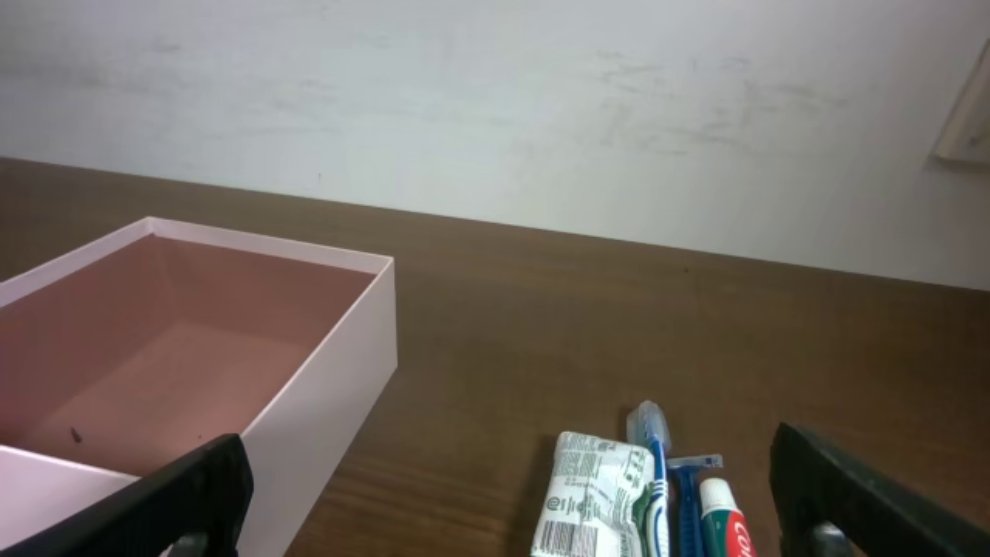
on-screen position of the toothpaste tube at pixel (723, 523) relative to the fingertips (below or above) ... below
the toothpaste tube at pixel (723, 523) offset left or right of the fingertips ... 11.9 cm to the right
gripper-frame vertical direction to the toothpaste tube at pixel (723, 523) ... down
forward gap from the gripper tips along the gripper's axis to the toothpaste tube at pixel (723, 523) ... 10.9 cm
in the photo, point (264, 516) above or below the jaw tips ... below
